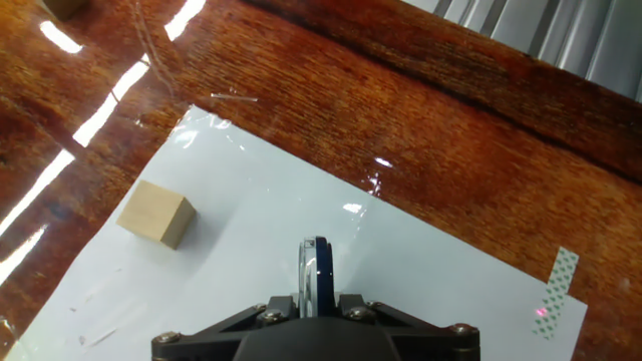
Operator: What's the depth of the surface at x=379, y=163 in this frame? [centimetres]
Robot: The surface at x=379, y=163 sits about 31.9 cm away.
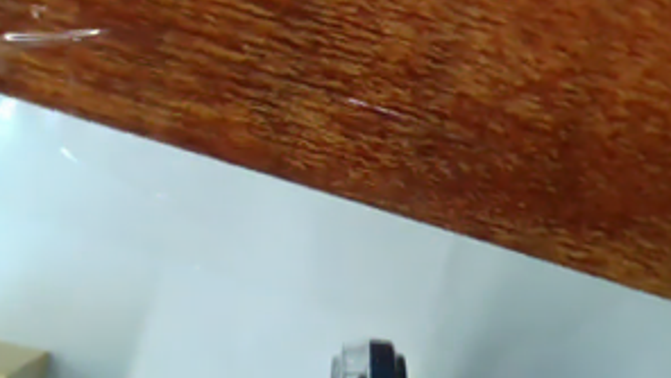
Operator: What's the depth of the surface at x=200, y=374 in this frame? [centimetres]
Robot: The surface at x=200, y=374 sits about 29.7 cm away.
